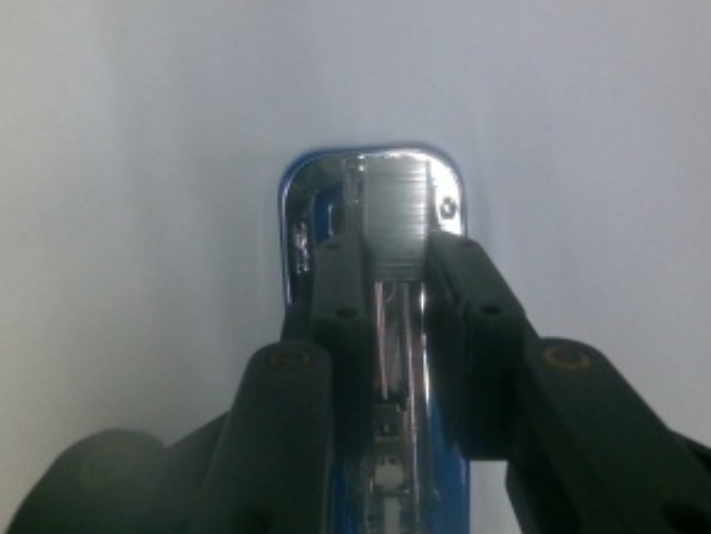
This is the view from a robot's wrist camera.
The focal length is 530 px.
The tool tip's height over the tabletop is 6.0 cm.
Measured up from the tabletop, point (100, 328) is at 0.0 cm.
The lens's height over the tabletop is 17.2 cm.
